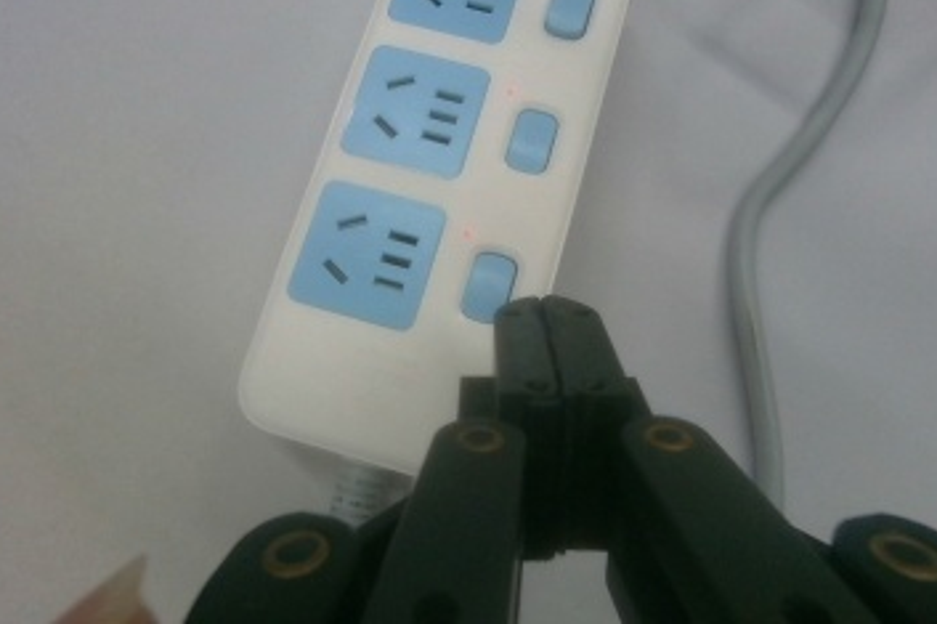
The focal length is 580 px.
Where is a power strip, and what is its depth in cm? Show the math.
Pixel: (426, 240)
Opposite edges: (316, 163), (562, 248)
Size in the image = √((562 - 316)² + (248 - 163)²) = 260 px
Physical size ≈ 7.0 cm
Depth = focal length × physical size / size in the image = 580 × 7.0 / 260 = 15.6 cm
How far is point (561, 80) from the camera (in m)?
0.161
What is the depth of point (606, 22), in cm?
16.4
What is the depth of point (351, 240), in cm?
15.1
